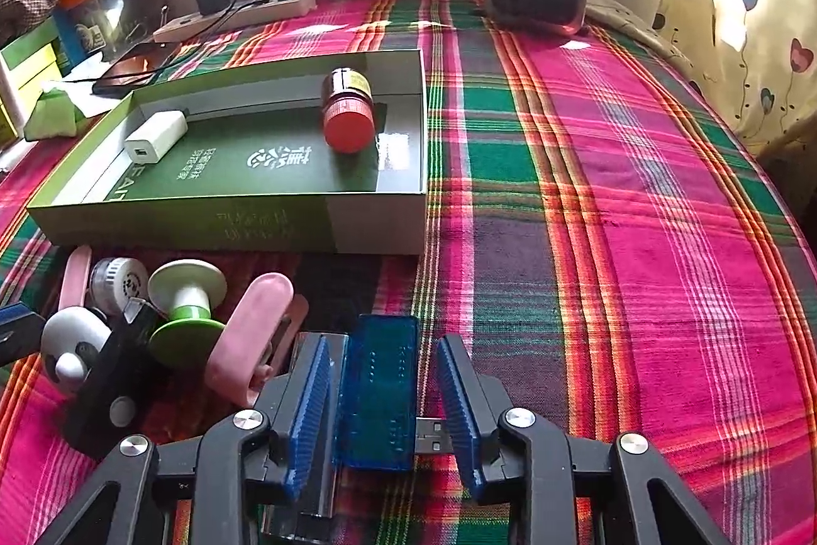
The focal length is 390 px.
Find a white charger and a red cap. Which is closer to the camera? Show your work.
White charger: pixel (155, 136), depth ≈ 22.6 cm
Red cap: pixel (348, 122), depth ≈ 19.8 cm
Depths: 19.8 < 22.6
Answer: red cap
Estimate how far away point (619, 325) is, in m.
0.13
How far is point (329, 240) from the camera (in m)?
0.16
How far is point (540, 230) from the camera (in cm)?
17.1
